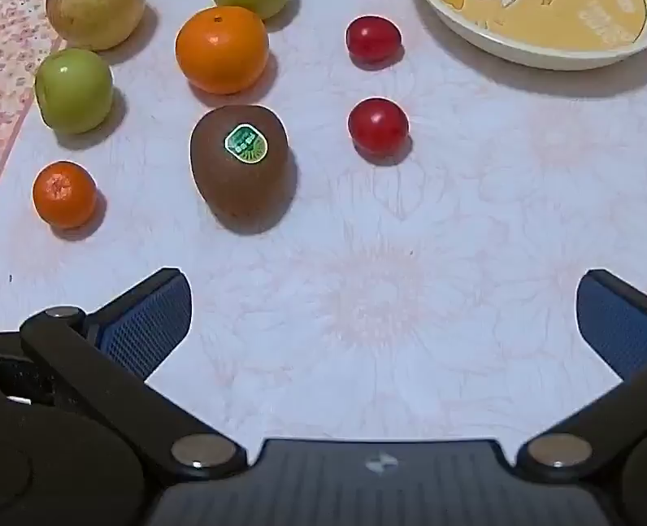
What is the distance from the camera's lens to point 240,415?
0.278 metres

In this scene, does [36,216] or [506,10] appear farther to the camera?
[506,10]

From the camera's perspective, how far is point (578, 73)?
35.2cm

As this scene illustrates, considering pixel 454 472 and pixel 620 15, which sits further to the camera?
pixel 620 15

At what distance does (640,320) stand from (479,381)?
0.178m

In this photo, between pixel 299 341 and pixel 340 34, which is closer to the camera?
pixel 299 341

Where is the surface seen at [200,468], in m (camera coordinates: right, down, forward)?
(-0.013, 0.022, 0.061)

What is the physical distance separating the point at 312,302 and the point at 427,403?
7.5 centimetres

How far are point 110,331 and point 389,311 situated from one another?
0.204m

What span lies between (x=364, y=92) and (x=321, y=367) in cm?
17.1

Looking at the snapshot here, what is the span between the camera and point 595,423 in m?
0.064

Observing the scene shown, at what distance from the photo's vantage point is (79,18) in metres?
0.349

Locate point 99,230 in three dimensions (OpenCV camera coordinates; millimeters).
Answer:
(-127, -14, 329)

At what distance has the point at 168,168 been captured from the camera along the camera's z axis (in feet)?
1.129

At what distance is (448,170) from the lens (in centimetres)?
33.0

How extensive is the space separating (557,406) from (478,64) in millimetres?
218

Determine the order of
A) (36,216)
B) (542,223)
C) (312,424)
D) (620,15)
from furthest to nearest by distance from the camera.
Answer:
1. (620,15)
2. (36,216)
3. (542,223)
4. (312,424)

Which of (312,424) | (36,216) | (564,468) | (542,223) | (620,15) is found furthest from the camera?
(620,15)

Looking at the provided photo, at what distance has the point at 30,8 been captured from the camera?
42.4 centimetres

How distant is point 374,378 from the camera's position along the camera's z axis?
28.2 cm

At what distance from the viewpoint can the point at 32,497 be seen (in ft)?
0.173

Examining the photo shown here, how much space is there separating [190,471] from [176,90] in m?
0.344

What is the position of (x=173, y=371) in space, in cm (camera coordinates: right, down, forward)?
(-7.3, 5.5, 29.0)
